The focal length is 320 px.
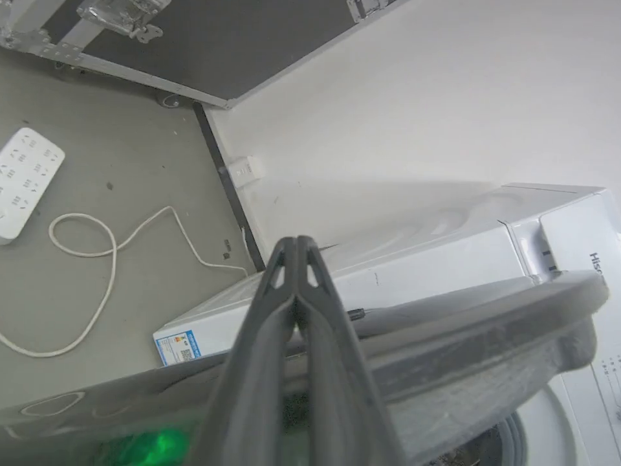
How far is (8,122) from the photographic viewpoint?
59.6cm

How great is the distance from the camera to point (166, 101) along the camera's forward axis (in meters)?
1.058

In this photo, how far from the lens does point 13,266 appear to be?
0.526 meters

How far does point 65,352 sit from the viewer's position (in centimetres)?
55.2

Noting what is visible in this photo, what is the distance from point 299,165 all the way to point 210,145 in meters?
0.362

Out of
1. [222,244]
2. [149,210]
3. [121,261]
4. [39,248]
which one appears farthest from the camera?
[222,244]

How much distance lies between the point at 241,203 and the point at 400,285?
2.744 ft

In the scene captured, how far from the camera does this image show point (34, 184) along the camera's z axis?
578 mm

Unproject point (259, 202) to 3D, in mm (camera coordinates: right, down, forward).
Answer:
(-208, -118, 1258)

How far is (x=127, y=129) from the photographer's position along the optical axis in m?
0.871

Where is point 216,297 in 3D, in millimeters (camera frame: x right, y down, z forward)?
(-266, 183, 886)

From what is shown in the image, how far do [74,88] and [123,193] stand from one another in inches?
11.70

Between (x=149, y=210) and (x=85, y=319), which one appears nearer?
(x=85, y=319)

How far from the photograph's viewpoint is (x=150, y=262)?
781 millimetres

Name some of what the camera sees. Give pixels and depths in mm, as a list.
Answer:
- white power strip [8,184]: 542 mm

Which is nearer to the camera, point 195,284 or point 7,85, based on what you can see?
point 7,85

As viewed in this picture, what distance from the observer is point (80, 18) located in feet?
1.886

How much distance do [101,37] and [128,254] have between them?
487 mm
